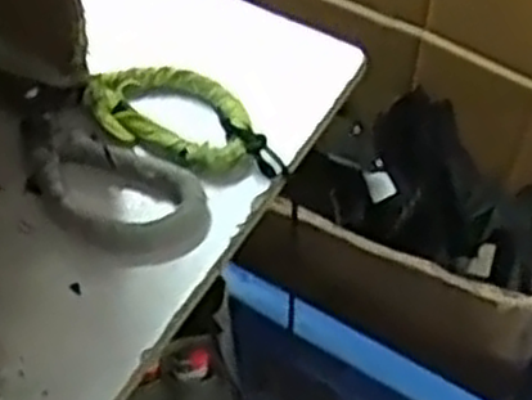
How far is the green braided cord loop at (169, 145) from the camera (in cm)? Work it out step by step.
Edge pixels: (82, 87), (288, 169)
True size: about 11.6 cm
Size in the image = sqrt((288 - 82)^2 + (169 - 87)^2) = 222 px
Focal length: about 980 px
Distance from the camera = focal length * true size / size in the image = 980 * 11.6 / 222 = 51.2 cm
